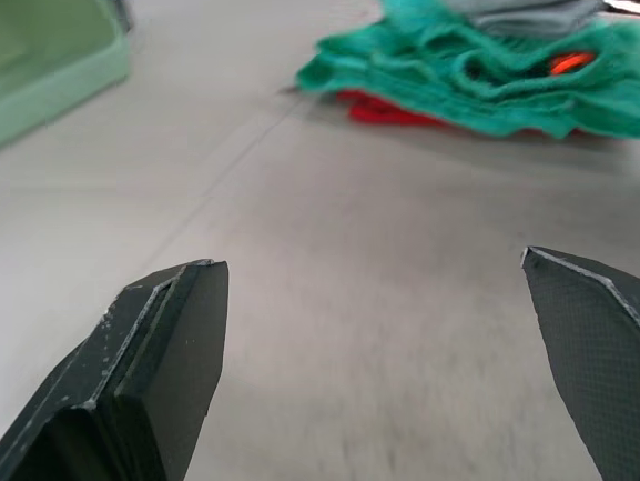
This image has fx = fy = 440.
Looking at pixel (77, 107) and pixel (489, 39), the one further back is pixel (77, 107).
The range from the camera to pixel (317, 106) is 16.0 inches.
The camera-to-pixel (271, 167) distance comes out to 13.5 inches.
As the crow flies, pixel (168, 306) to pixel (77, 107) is 18.8 inches.
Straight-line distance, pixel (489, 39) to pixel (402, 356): 9.9 inches.
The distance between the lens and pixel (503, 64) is 12.3 inches.
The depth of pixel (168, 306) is 2.7 inches.
